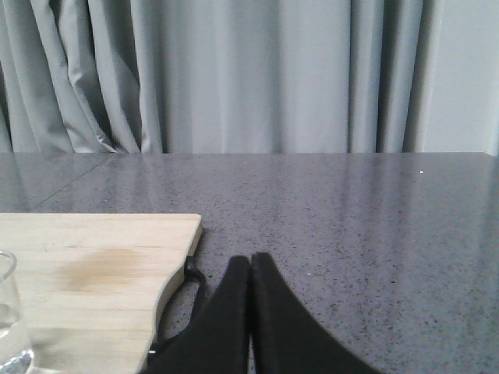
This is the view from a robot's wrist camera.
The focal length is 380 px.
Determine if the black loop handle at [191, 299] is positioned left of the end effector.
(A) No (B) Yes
B
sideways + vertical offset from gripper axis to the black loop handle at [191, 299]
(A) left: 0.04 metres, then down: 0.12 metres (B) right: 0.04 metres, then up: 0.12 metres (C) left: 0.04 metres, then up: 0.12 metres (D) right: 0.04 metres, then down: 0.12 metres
A
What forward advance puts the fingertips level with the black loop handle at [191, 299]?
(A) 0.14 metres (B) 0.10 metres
A
